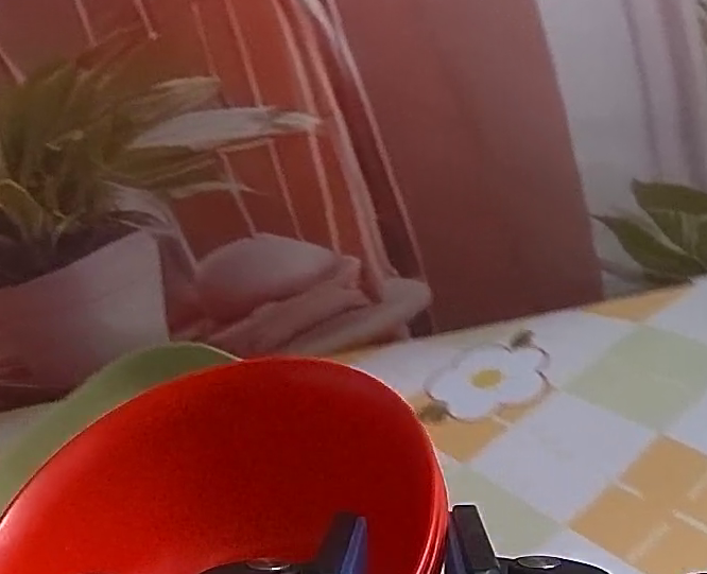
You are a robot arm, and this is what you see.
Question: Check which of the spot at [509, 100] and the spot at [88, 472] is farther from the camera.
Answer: Measured from the camera, the farther of the spot at [509, 100] and the spot at [88, 472] is the spot at [509, 100].

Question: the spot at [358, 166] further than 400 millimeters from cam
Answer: Yes.

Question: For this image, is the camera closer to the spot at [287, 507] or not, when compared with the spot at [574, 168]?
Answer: Yes.

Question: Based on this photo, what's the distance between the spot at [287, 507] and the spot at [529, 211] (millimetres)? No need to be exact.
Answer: A straight line from the spot at [287, 507] to the spot at [529, 211] would be 354 millimeters long.

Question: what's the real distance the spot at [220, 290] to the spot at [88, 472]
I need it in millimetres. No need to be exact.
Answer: Between the spot at [220, 290] and the spot at [88, 472], the distance is 325 millimeters.

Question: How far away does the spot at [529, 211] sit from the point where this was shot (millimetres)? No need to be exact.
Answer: From the look of it, the spot at [529, 211] is 499 millimeters from the camera.

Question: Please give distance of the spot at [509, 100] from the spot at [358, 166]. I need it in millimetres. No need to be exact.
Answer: The estimated distance from the spot at [358, 166] to the spot at [509, 100] is 99 millimeters.

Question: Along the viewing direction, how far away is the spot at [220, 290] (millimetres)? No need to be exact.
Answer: Relative to the camera, the spot at [220, 290] sits at a depth of 509 millimeters.

